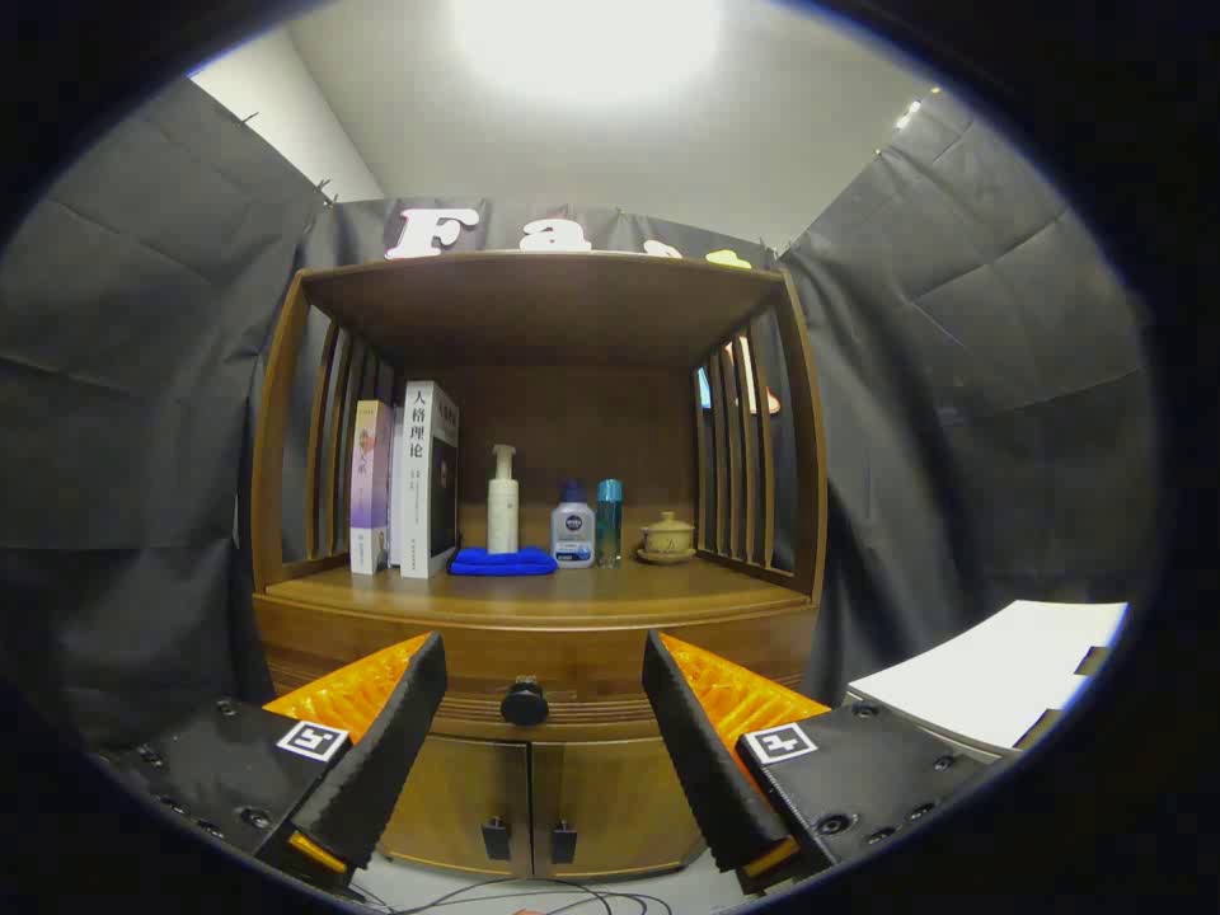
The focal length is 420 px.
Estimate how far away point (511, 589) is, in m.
0.431
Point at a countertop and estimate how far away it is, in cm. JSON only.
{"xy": [623, 592], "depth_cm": 41.2}
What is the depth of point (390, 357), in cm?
62.1
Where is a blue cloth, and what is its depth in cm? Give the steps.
Position in the image: (503, 559)
Opposite edges: (450, 561), (555, 561)
Size in the image = 555 - 450 = 105 px
Actual size: about 13.3 cm
Distance from the camera = focal length * actual size / size in the image = 420 * 13.3 / 105 = 53.2 cm
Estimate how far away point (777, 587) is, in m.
0.382
